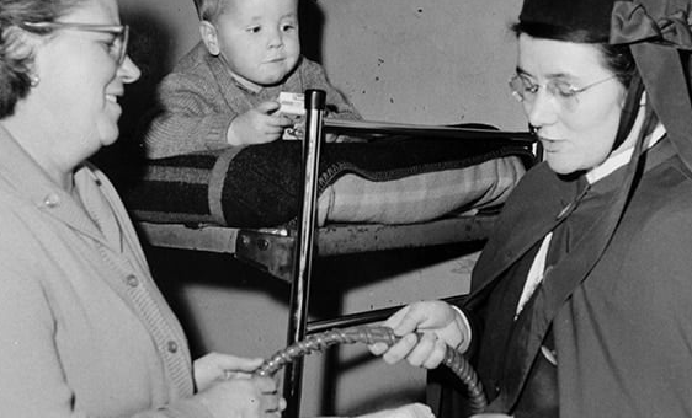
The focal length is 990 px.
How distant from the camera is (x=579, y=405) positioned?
1.42 m

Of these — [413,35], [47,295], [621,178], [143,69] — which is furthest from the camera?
[143,69]

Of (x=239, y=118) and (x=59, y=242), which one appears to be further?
(x=239, y=118)

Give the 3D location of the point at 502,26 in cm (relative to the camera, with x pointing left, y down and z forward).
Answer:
(-38, -45, 242)

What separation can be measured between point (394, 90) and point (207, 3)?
1.99ft

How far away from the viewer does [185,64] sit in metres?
2.29

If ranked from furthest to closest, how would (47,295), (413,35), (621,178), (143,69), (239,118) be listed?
(143,69) > (413,35) > (239,118) > (621,178) > (47,295)

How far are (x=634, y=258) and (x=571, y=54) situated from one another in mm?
311

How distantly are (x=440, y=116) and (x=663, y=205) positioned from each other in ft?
3.79

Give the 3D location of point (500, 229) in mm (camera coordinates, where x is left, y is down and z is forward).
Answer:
(-287, 37, 1853)

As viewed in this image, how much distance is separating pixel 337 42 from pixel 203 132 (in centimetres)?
79

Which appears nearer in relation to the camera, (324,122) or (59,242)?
(59,242)

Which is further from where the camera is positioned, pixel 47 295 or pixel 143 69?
pixel 143 69

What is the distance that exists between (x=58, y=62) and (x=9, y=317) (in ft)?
1.16

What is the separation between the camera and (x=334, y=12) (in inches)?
105

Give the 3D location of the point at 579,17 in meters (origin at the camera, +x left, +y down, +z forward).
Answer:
(-0.34, -0.28, 1.45)

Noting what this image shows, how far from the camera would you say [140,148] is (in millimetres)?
2017

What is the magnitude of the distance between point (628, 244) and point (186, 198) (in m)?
0.79

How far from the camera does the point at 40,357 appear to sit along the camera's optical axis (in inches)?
45.7

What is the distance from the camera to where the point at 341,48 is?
2681 millimetres

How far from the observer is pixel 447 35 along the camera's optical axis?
250 cm

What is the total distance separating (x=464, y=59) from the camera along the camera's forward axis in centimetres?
248

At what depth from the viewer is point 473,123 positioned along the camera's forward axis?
239cm
